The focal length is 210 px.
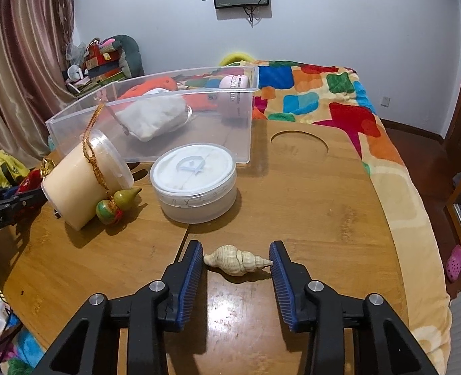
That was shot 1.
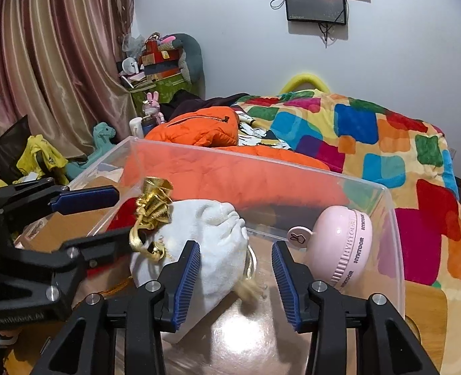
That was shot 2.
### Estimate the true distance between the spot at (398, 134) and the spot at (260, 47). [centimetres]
~125.1 cm

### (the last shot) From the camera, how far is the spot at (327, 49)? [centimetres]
~106.4 cm

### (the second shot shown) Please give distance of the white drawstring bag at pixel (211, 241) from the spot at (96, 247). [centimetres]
~7.3 cm

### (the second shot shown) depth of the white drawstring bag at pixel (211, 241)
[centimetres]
~13.2 cm

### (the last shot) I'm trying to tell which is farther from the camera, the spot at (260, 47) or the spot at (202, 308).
the spot at (260, 47)

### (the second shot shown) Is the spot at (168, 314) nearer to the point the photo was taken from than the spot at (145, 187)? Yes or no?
yes

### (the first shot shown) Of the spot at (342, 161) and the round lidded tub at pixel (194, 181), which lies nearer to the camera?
the round lidded tub at pixel (194, 181)

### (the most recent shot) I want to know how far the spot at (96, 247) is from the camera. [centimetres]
~9.3 cm

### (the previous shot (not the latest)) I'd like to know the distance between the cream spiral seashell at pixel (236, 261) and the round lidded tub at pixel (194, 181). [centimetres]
~5.8 cm

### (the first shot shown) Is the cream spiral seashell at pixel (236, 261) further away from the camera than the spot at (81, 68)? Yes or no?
no

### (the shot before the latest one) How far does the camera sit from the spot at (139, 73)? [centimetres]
~152.8 cm

